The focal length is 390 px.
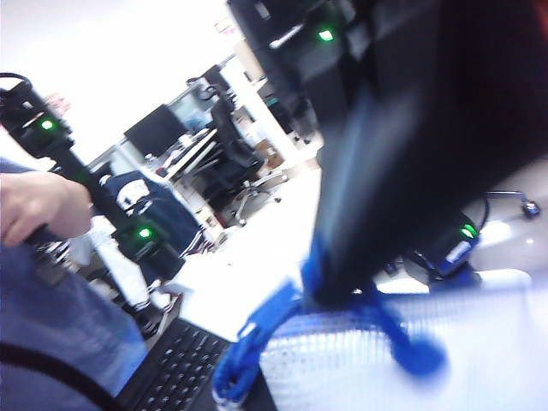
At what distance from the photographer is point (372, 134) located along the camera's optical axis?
0.096 meters

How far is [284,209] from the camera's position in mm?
3167

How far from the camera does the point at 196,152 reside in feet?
11.705

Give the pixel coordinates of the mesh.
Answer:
(385,377)

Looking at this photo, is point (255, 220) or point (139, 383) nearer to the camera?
point (139, 383)

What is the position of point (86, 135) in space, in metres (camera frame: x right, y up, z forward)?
(-1.700, 0.607, 3.465)

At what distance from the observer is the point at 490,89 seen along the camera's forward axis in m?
0.098

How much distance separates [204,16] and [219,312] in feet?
12.609

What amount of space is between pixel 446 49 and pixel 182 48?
415.9 cm

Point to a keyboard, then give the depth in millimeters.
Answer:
(181, 364), 639 millimeters

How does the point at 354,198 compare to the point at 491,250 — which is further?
the point at 491,250

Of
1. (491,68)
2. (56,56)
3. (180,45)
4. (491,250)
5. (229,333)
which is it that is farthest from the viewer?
(180,45)

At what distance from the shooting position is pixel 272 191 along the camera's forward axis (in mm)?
3723

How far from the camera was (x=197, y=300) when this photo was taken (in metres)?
0.742

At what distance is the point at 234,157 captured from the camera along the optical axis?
3.454m

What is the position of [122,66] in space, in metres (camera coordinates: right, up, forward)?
(-1.445, 1.277, 3.623)

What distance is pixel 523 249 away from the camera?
4.730ft

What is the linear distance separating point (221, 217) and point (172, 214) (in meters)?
1.015

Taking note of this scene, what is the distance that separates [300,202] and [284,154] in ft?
2.686
